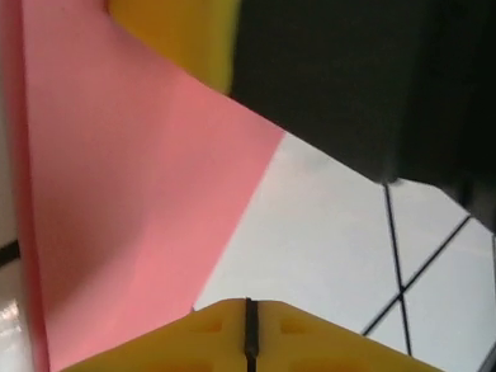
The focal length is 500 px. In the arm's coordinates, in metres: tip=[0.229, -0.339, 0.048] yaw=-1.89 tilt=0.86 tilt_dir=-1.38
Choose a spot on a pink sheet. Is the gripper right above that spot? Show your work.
Pink sheet: pixel (141, 164)
Where the gripper would land: (135, 272)
Gap right in the image ≈ 0.002 m
Gap up in the image ≈ 0.027 m
Image right, in the arm's axes = (cos(yaw), sin(yaw)) = (cos(-1.89), sin(-1.89)) = (-0.314, -0.949)
Image up, in the arm's axes = (-sin(yaw), cos(yaw)) = (0.949, -0.314)
Move = gap right * image right + gap up * image up = 0.002 * (-0.314, -0.949) + 0.027 * (0.949, -0.314) = (0.025, -0.010) m
New position = tip + move = (0.229, -0.339) + (0.025, -0.010) = (0.254, -0.349) m
Distance to move = sqrt(0.025^2 + (-0.010)^2) = 0.027 m
Lined up (within 0.02 m)? 0.027 >= 0.02, so no
